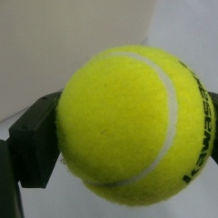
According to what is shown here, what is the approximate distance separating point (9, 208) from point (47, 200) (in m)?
0.178

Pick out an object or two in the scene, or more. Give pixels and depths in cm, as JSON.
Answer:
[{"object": "tennis ball", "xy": [135, 124], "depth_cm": 6.2}]

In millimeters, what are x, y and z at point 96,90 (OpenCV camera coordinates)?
(-4, -6, 68)

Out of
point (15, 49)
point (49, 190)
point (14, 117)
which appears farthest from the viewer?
point (14, 117)

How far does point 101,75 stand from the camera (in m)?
0.069

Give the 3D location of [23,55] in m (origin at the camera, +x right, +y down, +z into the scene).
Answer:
(-0.061, -0.038, 0.142)

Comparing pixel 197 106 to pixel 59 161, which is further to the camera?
pixel 59 161

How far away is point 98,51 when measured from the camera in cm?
19.1

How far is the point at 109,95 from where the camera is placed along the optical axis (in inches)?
2.58

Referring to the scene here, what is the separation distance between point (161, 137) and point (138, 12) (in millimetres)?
143

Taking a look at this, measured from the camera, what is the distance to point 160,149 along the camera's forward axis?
0.060 meters

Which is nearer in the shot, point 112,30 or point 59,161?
point 112,30

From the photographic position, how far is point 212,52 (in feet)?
0.761

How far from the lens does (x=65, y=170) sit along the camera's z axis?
211 millimetres

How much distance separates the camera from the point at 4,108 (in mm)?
199

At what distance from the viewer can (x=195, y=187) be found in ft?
0.646

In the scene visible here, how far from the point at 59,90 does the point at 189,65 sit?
0.154 meters
